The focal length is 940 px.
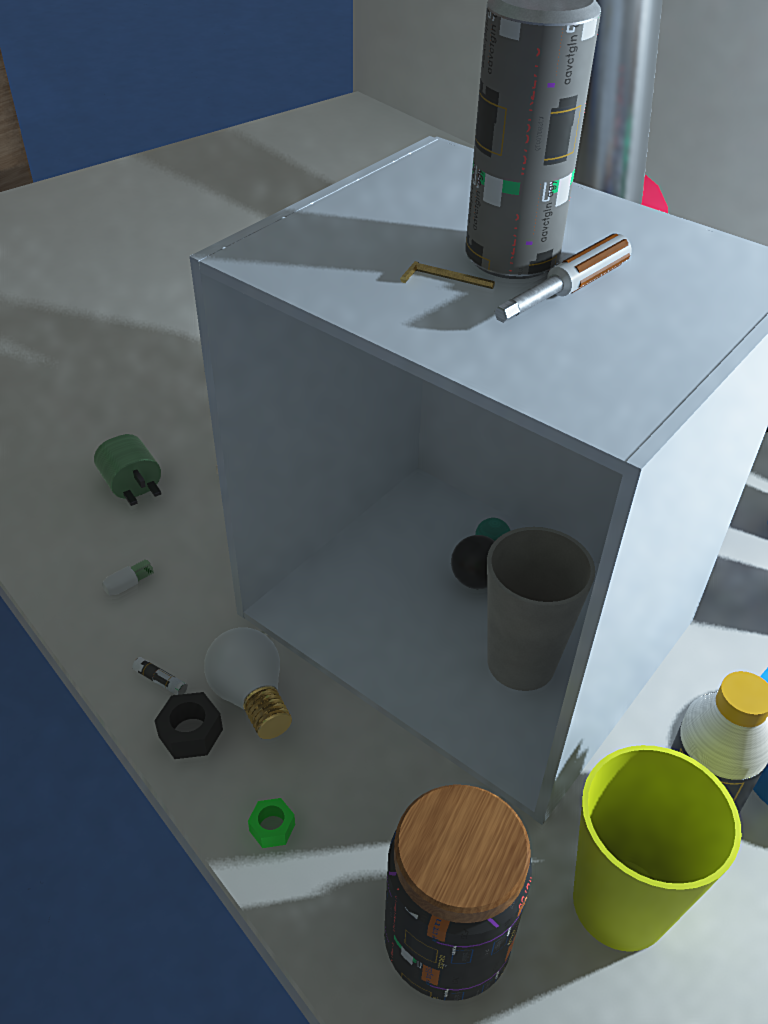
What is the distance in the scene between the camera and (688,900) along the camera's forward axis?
48.8 centimetres

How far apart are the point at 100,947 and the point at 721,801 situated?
97.9cm

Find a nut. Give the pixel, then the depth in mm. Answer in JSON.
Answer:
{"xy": [268, 811], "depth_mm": 606}

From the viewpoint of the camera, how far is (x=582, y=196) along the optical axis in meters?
0.59

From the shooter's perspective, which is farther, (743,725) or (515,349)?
(743,725)

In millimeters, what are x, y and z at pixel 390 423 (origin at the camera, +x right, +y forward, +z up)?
(5, 776, 73)

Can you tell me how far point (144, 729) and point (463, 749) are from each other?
0.22 m

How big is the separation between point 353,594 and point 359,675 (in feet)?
0.26

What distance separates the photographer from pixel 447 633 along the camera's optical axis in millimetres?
715

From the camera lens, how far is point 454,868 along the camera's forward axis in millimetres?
469

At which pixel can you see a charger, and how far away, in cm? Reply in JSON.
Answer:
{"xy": [128, 467], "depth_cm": 80.3}

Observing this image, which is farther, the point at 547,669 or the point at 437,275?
the point at 547,669

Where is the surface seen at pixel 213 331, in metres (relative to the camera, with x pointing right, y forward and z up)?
(-0.101, 0.555, 0.107)

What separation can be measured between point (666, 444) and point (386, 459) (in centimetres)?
40.4

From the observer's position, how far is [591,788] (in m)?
0.52

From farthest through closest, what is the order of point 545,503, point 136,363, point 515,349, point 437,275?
1. point 136,363
2. point 545,503
3. point 437,275
4. point 515,349

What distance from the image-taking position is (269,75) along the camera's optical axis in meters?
3.51

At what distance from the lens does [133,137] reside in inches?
120.83

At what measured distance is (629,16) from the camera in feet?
2.53
